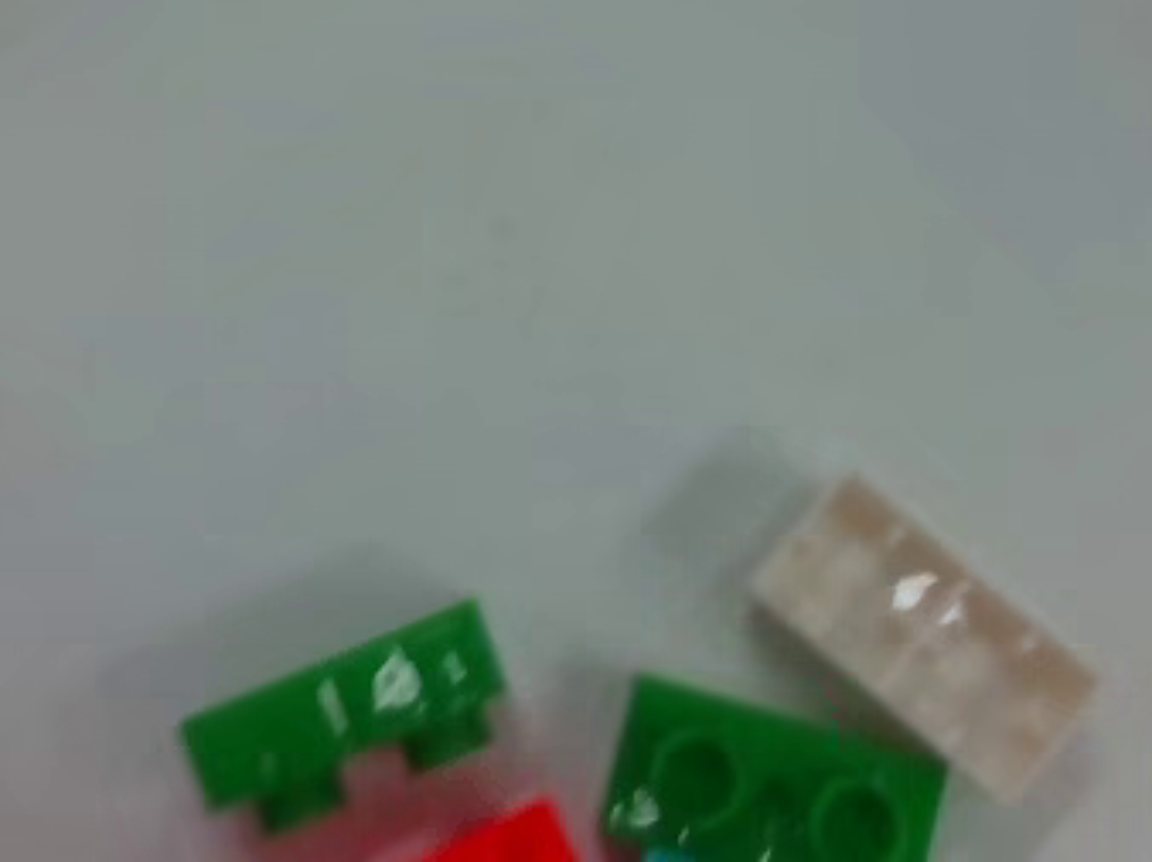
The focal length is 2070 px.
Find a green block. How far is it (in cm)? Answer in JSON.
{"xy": [806, 809], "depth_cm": 20.1}
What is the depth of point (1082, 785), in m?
0.21
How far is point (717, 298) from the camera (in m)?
0.22
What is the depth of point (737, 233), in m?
0.22
